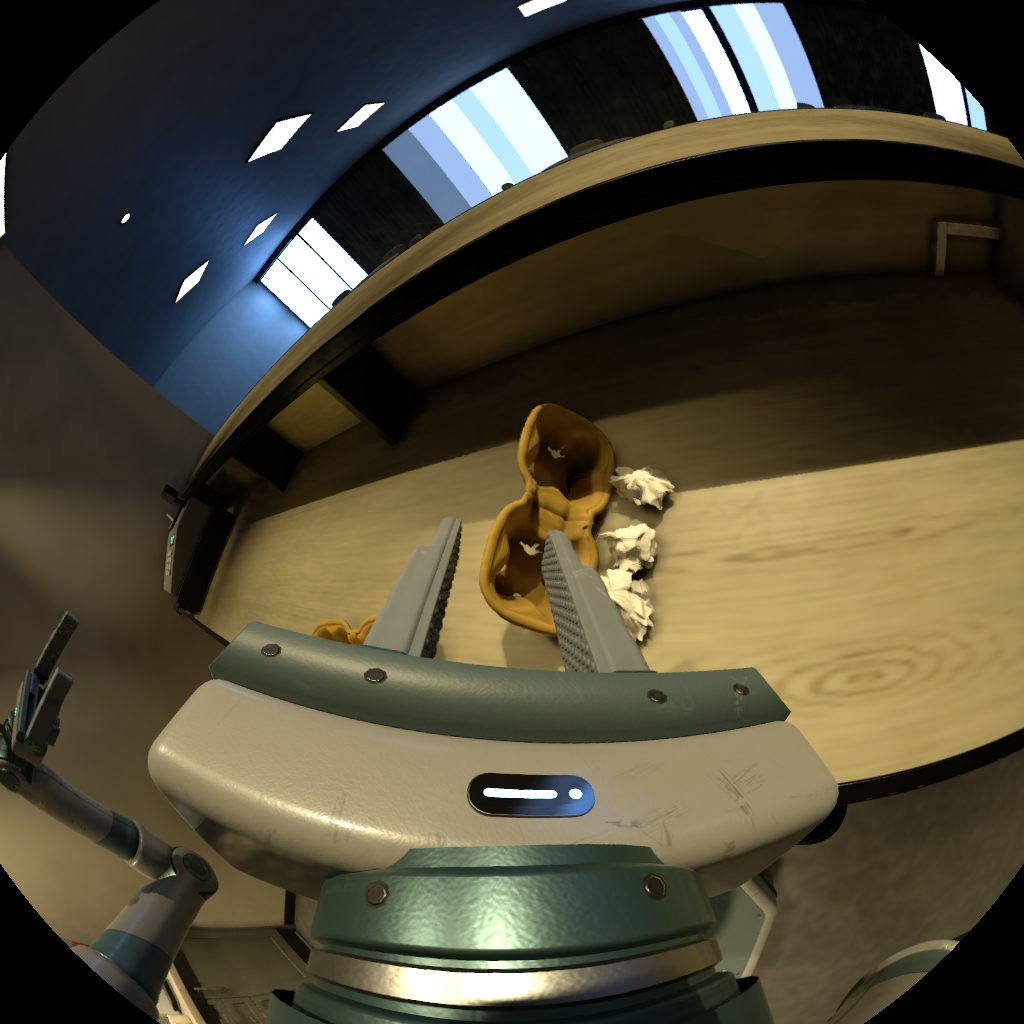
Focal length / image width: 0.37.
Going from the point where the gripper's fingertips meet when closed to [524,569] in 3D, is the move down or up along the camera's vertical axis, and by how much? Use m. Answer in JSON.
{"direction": "down", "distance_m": 0.033}

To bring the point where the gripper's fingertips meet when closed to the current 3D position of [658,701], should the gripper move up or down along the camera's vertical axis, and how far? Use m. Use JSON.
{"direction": "down", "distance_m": 0.022}

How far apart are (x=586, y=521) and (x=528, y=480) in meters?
0.064

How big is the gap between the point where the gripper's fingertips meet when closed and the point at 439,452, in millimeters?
370

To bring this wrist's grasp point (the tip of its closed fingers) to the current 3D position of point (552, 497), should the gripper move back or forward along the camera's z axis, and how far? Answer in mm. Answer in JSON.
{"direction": "forward", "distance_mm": 126}

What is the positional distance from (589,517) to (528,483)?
64 mm

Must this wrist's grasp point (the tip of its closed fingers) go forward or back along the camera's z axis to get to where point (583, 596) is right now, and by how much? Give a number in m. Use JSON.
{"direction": "back", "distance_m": 0.074}

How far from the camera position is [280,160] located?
2386mm

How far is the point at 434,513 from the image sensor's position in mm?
479

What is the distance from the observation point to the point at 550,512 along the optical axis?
12.96 inches

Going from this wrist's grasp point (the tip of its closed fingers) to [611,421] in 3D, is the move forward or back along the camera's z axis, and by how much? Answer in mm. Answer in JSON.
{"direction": "forward", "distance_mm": 189}

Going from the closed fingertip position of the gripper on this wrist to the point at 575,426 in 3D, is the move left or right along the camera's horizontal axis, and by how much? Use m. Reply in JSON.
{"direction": "right", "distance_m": 0.067}

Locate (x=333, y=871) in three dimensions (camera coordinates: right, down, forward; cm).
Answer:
(-2.5, 5.0, 3.1)

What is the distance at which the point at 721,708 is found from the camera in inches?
2.56

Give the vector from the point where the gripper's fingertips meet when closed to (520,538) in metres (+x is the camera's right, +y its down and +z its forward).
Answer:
(0.013, 0.005, 0.122)

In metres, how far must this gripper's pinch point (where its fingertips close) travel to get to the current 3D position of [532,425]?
0.155

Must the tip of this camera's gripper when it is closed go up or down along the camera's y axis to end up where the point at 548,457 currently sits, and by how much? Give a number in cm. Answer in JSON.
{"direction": "up", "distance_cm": 7.3}

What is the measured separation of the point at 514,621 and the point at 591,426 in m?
0.205

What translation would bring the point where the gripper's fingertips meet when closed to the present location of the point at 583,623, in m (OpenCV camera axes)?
(0.028, 0.018, -0.091)

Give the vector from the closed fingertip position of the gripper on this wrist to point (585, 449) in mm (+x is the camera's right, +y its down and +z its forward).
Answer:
(81, -82, 168)
